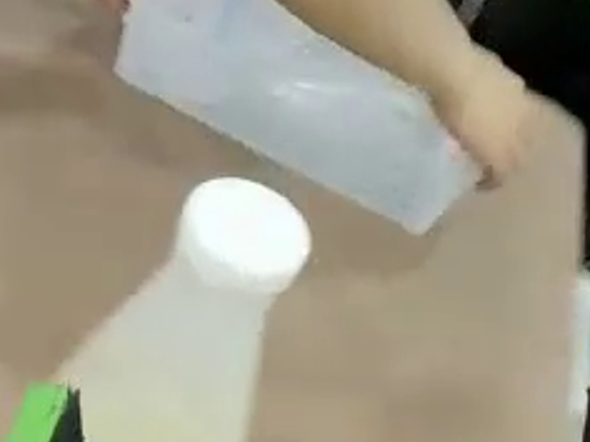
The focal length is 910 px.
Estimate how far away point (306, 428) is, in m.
0.505
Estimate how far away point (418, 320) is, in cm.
61.7
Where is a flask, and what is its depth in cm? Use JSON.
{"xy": [168, 373], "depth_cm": 37.6}
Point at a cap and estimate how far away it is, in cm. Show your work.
Position in the image: (246, 235)
Endpoints: (181, 223), (309, 248)
Apparent size = sqrt((309 - 181)**2 + (248 - 223)**2) = 130 px
Physical size ~ 5.2 cm
Distance from the camera = focal length * physical size / apparent size = 910 * 5.2 / 130 = 36.4 cm
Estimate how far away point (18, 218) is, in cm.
52.8
